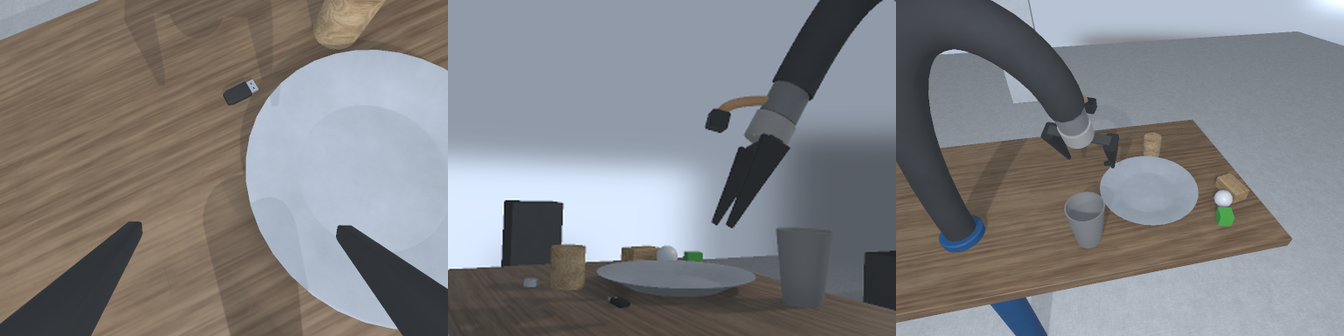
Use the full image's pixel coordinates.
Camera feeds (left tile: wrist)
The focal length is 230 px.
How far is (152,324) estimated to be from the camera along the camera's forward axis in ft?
0.738

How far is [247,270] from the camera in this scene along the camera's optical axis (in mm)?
228

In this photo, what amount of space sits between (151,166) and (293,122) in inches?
6.22

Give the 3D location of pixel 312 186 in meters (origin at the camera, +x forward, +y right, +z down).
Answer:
(0.234, 0.089, 0.017)

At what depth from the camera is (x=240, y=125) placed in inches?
9.86

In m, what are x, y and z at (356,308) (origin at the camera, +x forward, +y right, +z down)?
(0.201, 0.110, 0.115)

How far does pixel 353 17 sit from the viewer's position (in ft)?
0.699

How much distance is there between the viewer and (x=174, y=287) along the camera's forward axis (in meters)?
0.229

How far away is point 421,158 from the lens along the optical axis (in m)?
0.233

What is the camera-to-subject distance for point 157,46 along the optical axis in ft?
0.885

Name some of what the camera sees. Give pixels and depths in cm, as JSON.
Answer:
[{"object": "cylinder", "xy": [352, 2], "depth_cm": 20.0}, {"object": "plate", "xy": [387, 178], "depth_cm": 23.2}, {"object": "plug", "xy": [240, 92], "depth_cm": 24.7}]

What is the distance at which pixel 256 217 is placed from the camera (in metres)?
0.213

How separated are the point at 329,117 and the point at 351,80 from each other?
0.046 m
